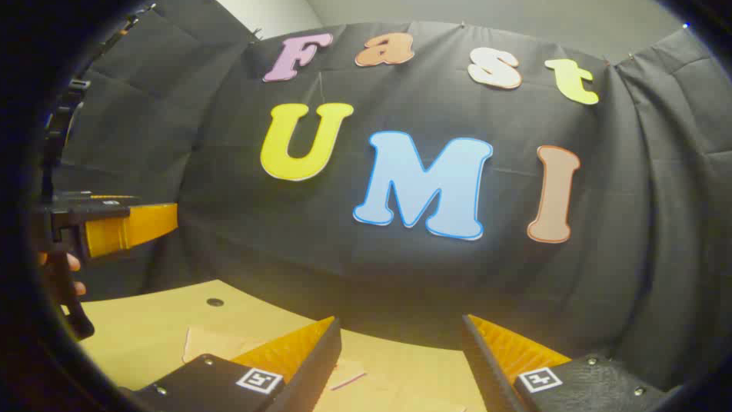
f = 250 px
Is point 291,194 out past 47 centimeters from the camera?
yes
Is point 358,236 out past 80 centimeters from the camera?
no
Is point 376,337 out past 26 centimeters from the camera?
yes
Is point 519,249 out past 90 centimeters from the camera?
no
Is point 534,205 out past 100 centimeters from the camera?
no
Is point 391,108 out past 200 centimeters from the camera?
no
